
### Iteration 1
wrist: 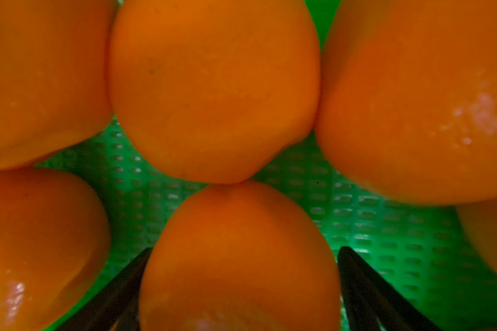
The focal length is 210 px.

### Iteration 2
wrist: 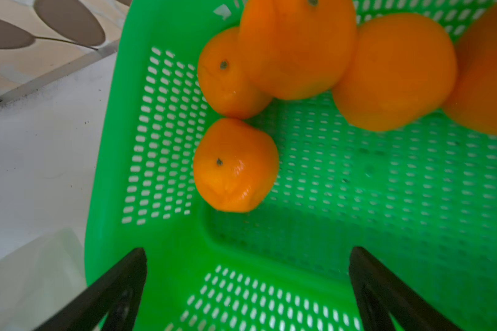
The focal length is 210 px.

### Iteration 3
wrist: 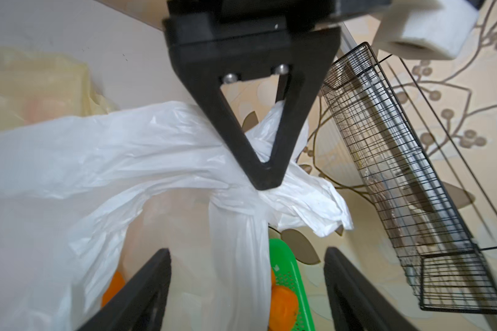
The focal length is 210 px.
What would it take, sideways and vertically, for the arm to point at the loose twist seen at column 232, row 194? left by 0.008 meters and up by 0.004 meters
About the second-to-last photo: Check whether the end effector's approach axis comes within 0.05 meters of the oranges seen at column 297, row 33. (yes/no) no
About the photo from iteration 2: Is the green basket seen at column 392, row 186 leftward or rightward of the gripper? right
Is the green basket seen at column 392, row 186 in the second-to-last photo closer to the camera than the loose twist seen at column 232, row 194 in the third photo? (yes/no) no
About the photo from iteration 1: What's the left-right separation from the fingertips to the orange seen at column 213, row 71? left by 0.009 meters
